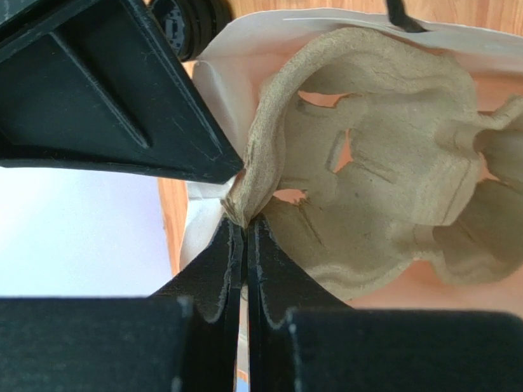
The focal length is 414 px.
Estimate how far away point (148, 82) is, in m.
0.130
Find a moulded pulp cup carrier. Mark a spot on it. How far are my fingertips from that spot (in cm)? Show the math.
Where the fingertips would meet: at (246, 220), depth ≈ 14.9 cm
Moulded pulp cup carrier: at (408, 173), depth ≈ 15.5 cm
Forward = object depth - fingertip depth = 15.5 - 14.9 = 0.6 cm
Right of the fingertips ≈ 6.1 cm
Down from the fingertips ≈ -1.7 cm
Distance = sqrt(forward^2 + right^2 + down^2) = sqrt(0.6^2 + 6.1^2 + (-1.7)^2) = 6.4 cm
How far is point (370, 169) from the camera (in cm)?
16.2
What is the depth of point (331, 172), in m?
0.165
